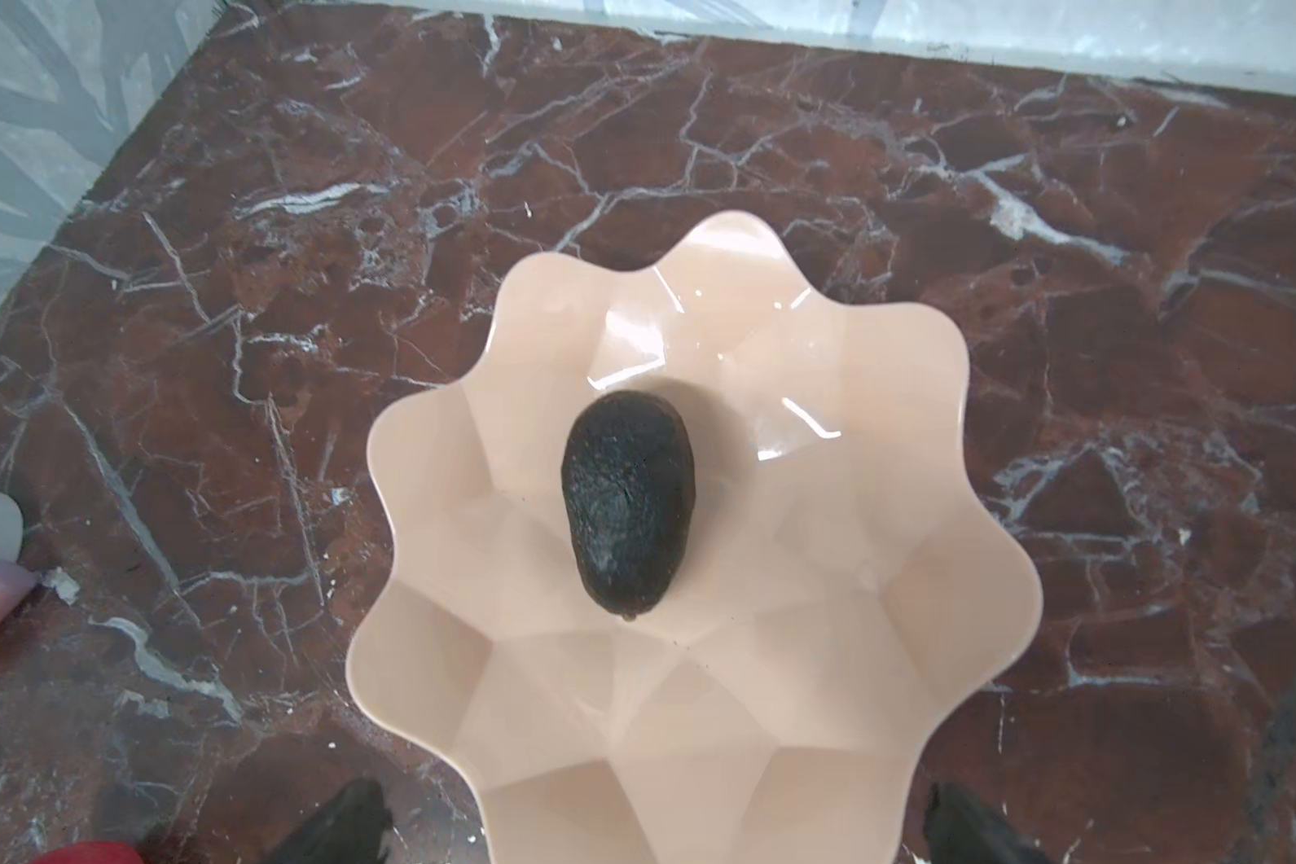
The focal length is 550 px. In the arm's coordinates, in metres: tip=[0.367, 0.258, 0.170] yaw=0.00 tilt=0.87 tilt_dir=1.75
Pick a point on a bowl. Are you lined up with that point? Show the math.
Bowl: pixel (859, 762)
Spot straight below the gripper: (709, 764)
Gap right in the picture ≈ 0.052 m
Gap up in the picture ≈ 0.001 m
Picture right, in the arm's axes = (cos(yaw), sin(yaw)) = (cos(0.00), sin(0.00)) = (1.000, 0.000)
Picture up, in the arm's axes = (-sin(yaw), cos(yaw)) = (0.000, 1.000)
Move = gap right · picture right + gap up · picture up = 0.052 · (1.000, 0.000) + 0.001 · (0.000, 1.000) = (0.052, 0.001) m
New position = tip + move = (0.367, 0.258) + (0.052, 0.001) = (0.419, 0.259) m
Distance to move = √(0.052² + 0.001²) = 0.052 m
Lined up (within 0.02 m)? 0.052 ≥ 0.02, so no
